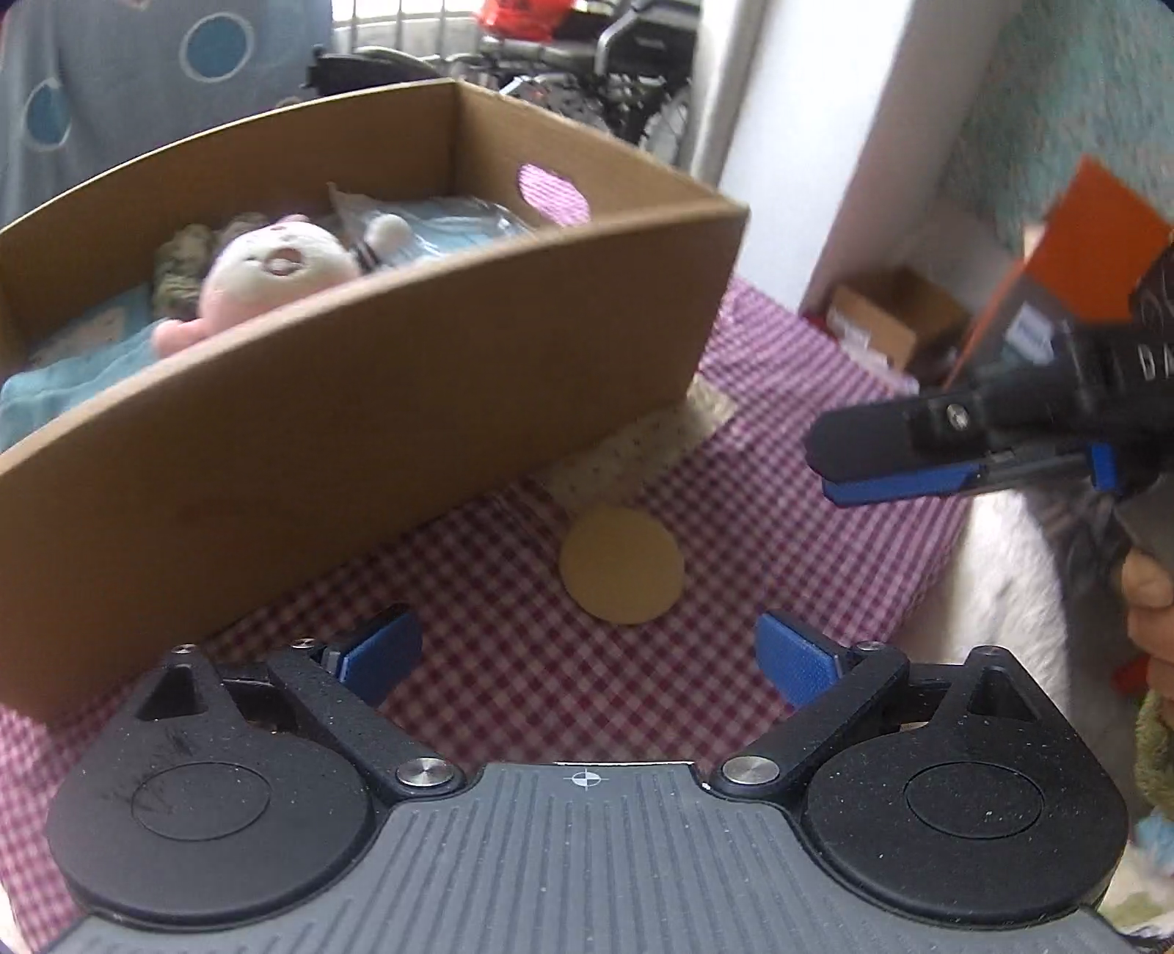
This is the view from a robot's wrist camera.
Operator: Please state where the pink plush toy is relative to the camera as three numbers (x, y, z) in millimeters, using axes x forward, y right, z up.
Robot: (200, -130, 96)
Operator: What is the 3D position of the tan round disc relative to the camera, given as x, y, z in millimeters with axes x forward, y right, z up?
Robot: (209, 12, -31)
